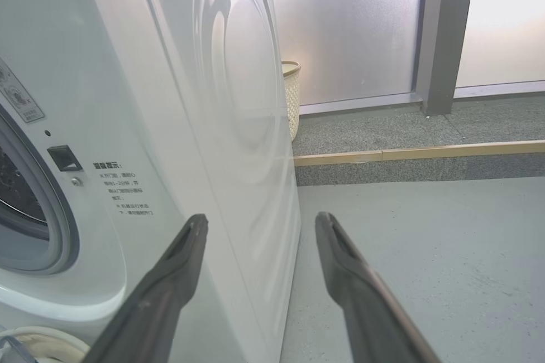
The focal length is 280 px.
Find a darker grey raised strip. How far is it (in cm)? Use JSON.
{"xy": [463, 116], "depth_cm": 93.4}
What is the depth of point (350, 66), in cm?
106.5
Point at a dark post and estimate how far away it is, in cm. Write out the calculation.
Location: (435, 44)
Edge pixels: (420, 44), (461, 50)
Span in pixels = sqrt((461 - 420)**2 + (50 - 44)**2) = 41 px
Real span ~ 13.1 cm
Depth = focal length * real span / span in pixels = 280 * 13.1 / 41 = 89.5 cm
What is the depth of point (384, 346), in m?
0.06
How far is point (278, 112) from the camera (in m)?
0.53
